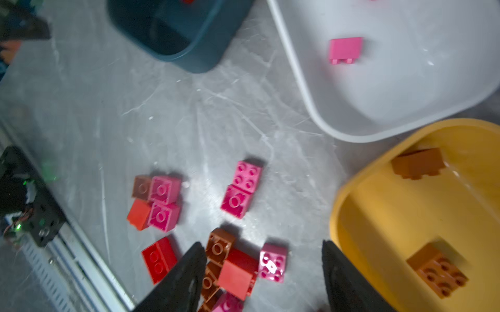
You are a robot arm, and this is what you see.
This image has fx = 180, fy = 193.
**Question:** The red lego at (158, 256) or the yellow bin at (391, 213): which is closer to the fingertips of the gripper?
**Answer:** The yellow bin.

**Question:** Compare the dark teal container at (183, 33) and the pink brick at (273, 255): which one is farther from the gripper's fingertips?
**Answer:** The dark teal container.

